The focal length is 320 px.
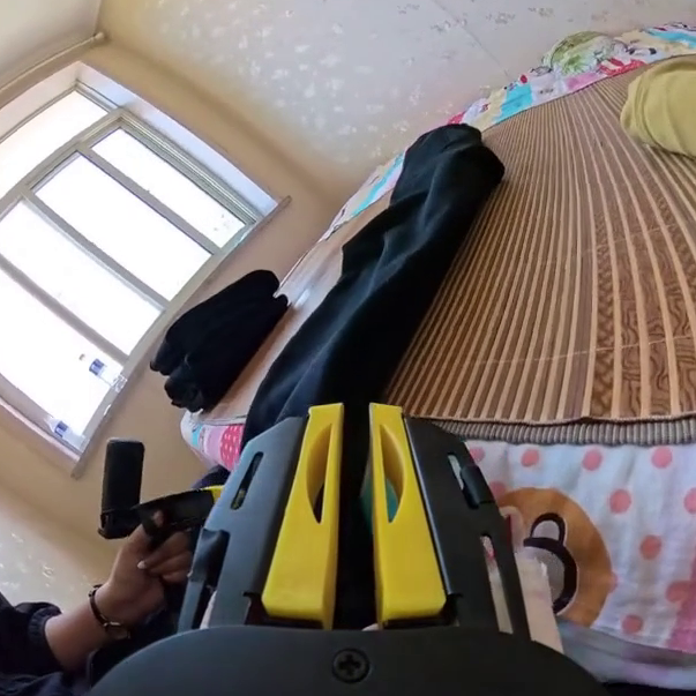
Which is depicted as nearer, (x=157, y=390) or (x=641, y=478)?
(x=641, y=478)

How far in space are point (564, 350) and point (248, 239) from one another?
1.97m

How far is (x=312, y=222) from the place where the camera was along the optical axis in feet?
6.86

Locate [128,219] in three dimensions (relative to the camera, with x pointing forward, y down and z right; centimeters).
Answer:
(171.2, -86.1, -134.5)

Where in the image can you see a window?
(57,277)

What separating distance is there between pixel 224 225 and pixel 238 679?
2.38 m

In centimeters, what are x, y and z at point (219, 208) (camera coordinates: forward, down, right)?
(208.2, -99.3, -87.0)

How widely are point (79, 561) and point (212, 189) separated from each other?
2.36 metres

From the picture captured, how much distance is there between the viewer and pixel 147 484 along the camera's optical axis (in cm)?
139.0

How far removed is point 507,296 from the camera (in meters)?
0.23

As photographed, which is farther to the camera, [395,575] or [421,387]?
[421,387]

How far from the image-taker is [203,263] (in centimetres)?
190.8

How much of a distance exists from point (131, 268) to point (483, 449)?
6.937 feet

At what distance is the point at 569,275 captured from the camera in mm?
196

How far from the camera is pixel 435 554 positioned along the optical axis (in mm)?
60

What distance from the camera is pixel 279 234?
1974 mm

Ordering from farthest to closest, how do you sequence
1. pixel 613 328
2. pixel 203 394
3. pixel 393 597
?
pixel 203 394 > pixel 613 328 > pixel 393 597

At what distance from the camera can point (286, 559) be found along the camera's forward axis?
0.194 ft
